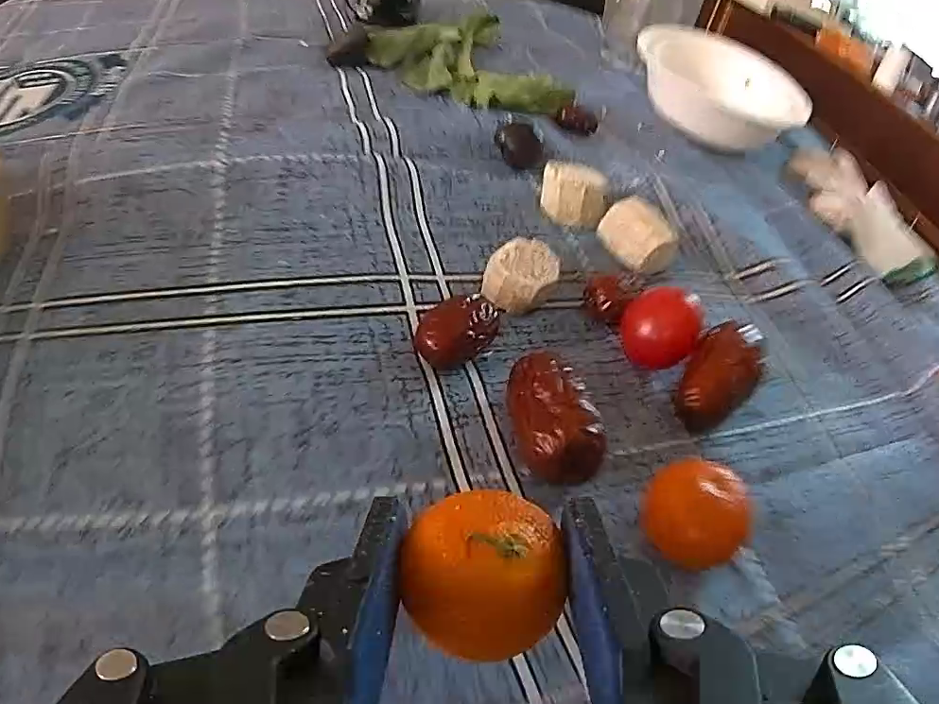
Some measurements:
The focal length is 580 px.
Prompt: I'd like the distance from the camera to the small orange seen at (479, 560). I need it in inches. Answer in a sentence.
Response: The camera sees the small orange seen at (479, 560) at a depth of 4.0in.

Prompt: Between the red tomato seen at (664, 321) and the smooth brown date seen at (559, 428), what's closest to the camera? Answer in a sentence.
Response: In this photo, of the red tomato seen at (664, 321) and the smooth brown date seen at (559, 428), the one closer to the camera is the smooth brown date.

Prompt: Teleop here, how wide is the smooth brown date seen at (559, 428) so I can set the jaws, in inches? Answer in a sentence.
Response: For the smooth brown date seen at (559, 428), the width is 0.9in.

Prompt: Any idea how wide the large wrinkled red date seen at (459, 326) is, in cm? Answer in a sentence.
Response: The large wrinkled red date seen at (459, 326) has a width of 2.1cm.

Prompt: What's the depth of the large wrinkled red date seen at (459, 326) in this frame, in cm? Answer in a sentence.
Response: Looking through the camera, the large wrinkled red date seen at (459, 326) is about 18.5cm away.

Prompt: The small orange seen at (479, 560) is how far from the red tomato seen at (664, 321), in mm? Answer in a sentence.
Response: The Euclidean distance from the red tomato seen at (664, 321) to the small orange seen at (479, 560) measures 128mm.

